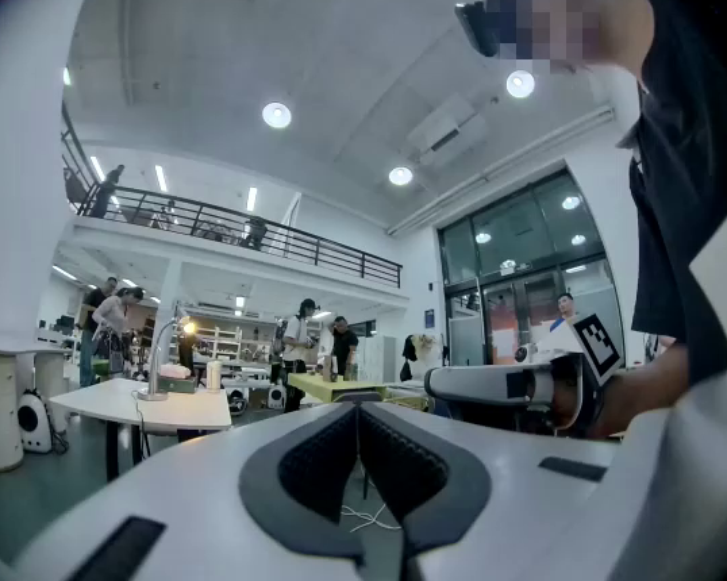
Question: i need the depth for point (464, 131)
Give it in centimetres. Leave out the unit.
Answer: 338.0

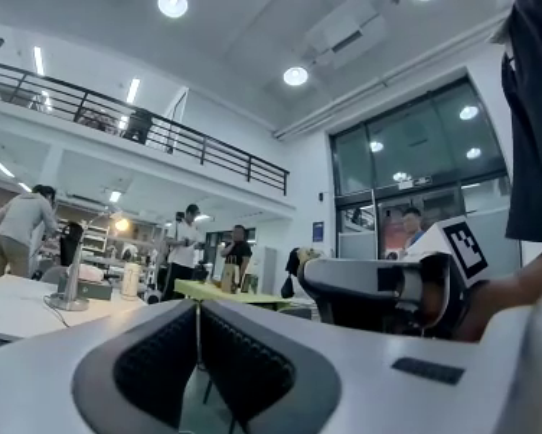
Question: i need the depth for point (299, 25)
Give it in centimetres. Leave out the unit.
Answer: 375.3

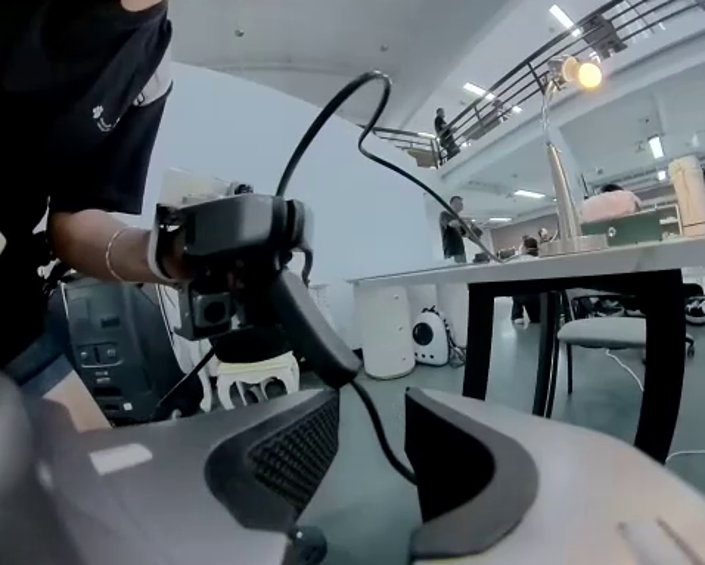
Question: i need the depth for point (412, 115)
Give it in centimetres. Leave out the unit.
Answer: 490.5

